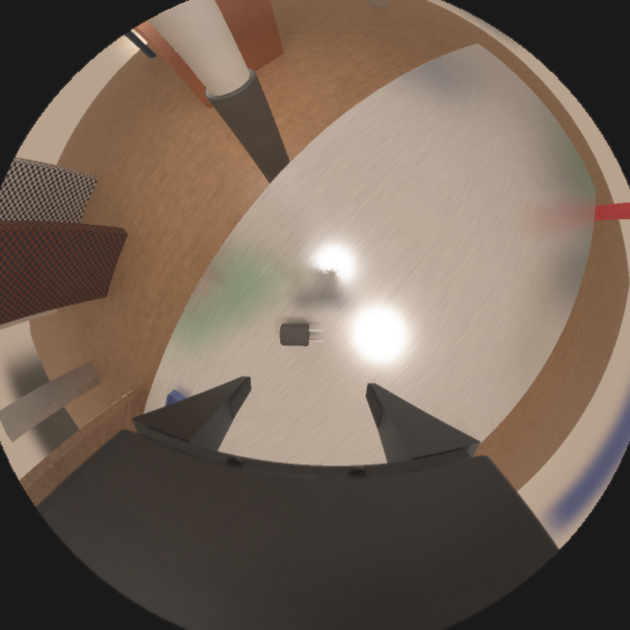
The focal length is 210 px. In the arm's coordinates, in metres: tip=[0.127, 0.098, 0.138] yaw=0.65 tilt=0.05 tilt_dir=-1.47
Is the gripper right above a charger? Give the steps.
Charger: at (297, 334)
Where the gripper would land: (318, 327)
Offset right in the image: about -0.021 m
Offset up in the image: about -0.003 m
Image right, in the arm's axes = (cos(yaw), sin(yaw)) = (cos(0.65), sin(0.65)) = (0.796, 0.605)
Image up, in the arm's axes = (-sin(yaw), cos(yaw)) = (-0.605, 0.796)
Move = offset right * image right + offset up * image up = -0.021 * (0.796, 0.605) + (-0.003) * (-0.605, 0.796) = (-0.015, -0.015) m
New position = tip + move = (0.127, 0.098) + (-0.015, -0.015) = (0.112, 0.083) m
Length of the move = sqrt((-0.015)^2 + (-0.015)^2) = 0.021 m
Lined up (within 0.02 m)? 0.021 >= 0.02, so no
